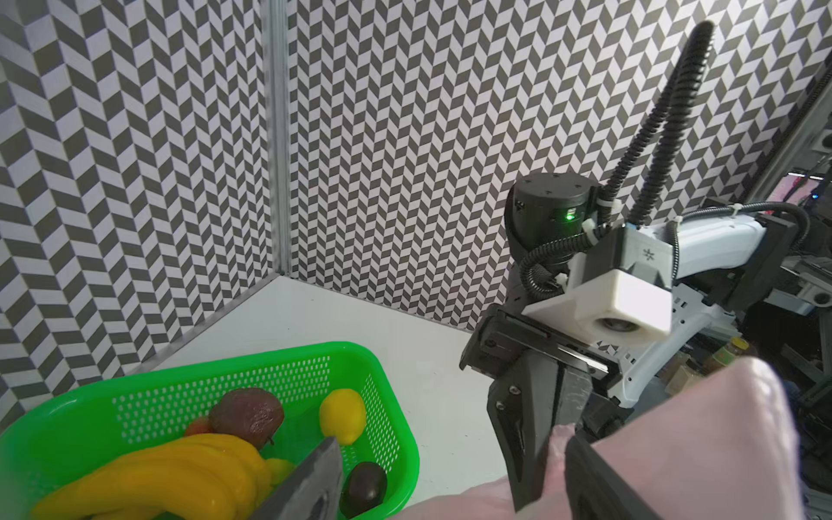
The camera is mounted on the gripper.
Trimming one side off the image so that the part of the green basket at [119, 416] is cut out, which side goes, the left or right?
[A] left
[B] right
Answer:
A
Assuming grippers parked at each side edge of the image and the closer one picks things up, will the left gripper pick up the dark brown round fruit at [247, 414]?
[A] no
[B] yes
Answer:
B
